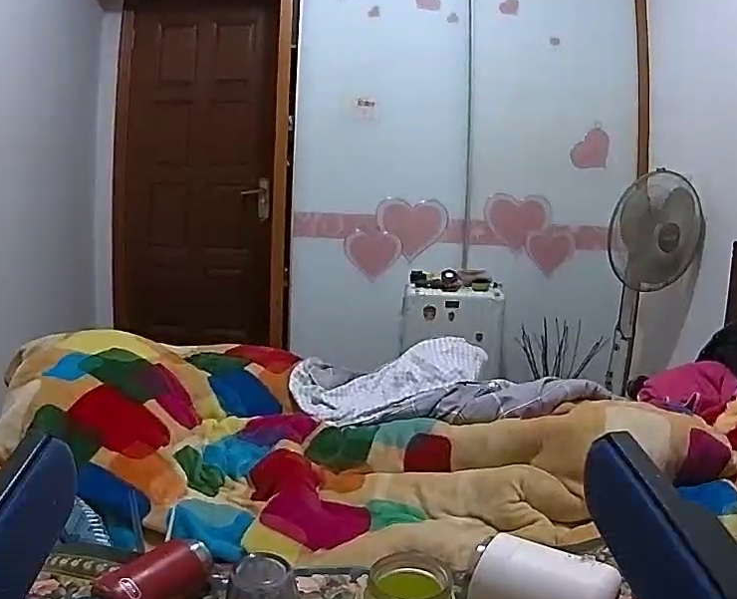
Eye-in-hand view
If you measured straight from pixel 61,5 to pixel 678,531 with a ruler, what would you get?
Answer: 289 cm
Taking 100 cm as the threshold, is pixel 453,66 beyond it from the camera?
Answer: yes
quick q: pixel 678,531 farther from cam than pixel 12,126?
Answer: no
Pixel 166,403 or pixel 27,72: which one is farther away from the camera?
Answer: pixel 27,72
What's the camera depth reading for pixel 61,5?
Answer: 224 cm
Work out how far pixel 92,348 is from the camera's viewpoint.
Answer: 115 cm
